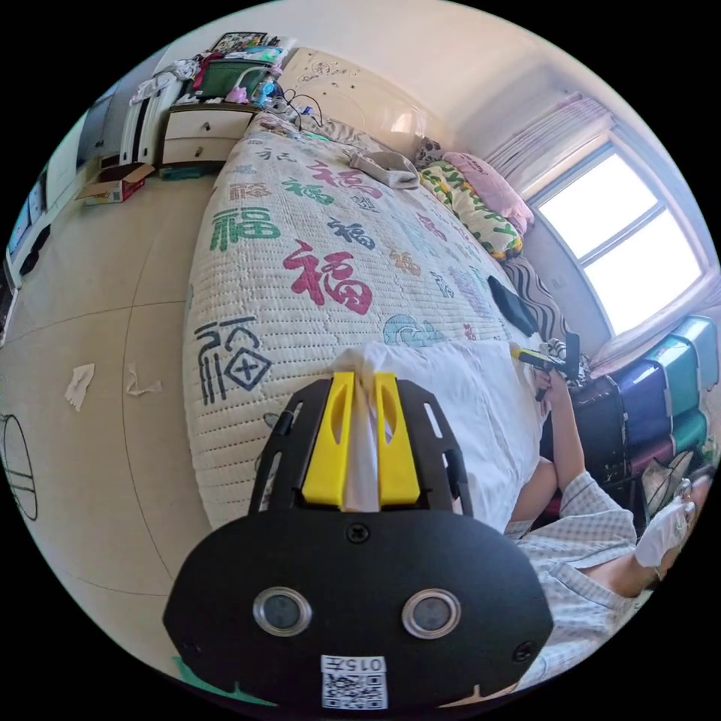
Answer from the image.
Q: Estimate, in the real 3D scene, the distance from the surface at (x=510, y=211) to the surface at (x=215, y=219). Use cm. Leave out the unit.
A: 172.8
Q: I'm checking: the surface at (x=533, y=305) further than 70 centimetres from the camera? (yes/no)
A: Yes
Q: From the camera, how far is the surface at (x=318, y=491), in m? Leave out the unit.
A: 0.061
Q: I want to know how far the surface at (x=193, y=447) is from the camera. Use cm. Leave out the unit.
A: 13.3
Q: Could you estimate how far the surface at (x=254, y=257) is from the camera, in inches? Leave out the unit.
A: 7.6
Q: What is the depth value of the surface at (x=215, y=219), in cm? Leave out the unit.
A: 20.3
